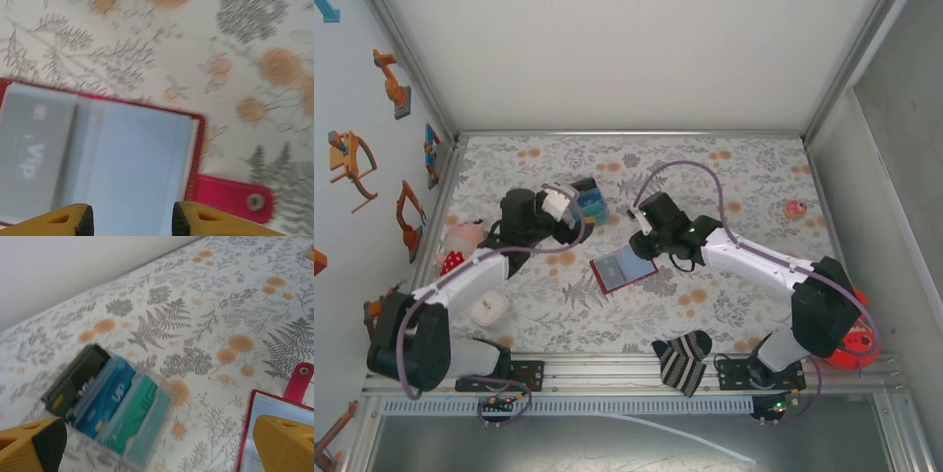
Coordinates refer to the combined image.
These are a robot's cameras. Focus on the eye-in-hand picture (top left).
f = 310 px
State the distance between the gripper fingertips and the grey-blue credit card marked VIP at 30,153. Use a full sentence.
The grey-blue credit card marked VIP at 30,153 is located 14.6 cm from the end effector's fingertips.
